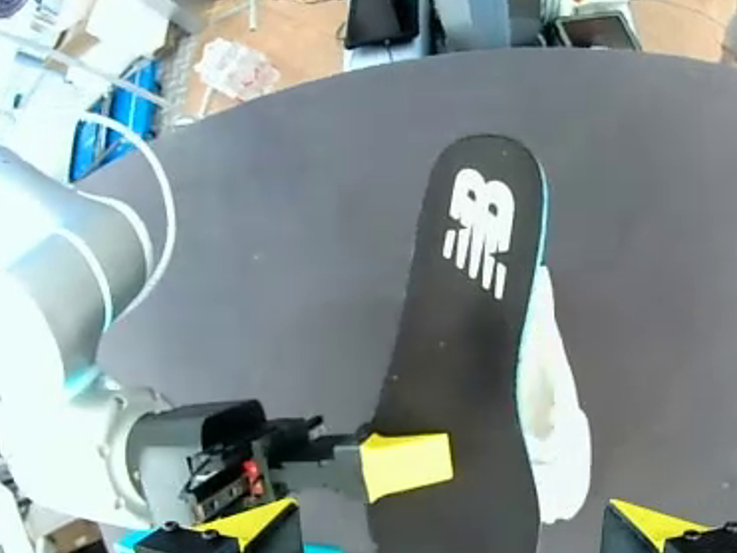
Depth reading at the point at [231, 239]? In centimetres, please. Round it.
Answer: Roughly 57 centimetres.
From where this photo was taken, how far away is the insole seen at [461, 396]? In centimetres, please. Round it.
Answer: Roughly 18 centimetres.
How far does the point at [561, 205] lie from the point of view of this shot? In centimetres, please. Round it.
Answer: Roughly 43 centimetres.
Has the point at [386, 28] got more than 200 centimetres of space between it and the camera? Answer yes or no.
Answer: No.
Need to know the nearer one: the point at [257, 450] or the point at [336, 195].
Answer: The point at [257, 450].
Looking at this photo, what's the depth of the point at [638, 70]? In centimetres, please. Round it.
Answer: Roughly 40 centimetres.
